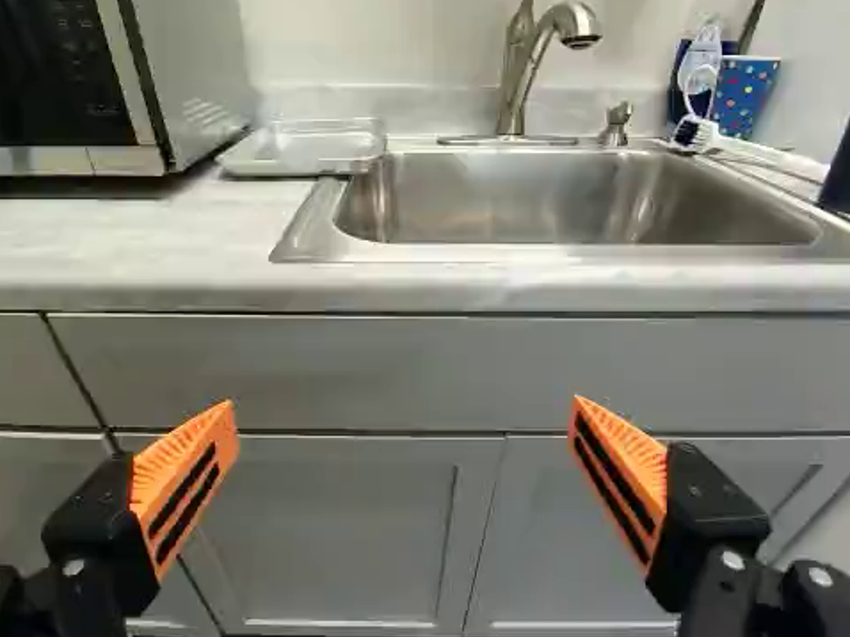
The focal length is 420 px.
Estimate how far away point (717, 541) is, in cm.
11.0
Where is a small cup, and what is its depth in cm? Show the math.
Location: (747, 79)
Edges: (715, 89), (767, 101)
Size in pixels = sqrt((767 - 715)^2 + (101 - 89)^2) = 53 px
Physical size: about 8.1 cm
Depth = focal length * physical size / size in pixels = 420 * 8.1 / 53 = 64.2 cm
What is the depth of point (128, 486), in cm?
12.2
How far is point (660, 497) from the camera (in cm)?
12.0
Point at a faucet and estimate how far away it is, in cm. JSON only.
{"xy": [569, 22], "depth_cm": 53.1}
